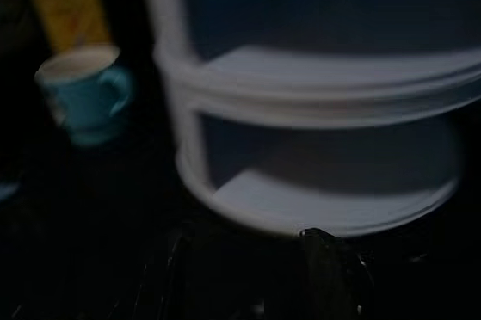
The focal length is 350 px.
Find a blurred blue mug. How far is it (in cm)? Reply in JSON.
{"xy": [88, 88], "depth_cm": 34.9}
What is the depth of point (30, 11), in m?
0.401
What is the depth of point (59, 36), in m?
0.399
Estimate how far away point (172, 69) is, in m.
0.224
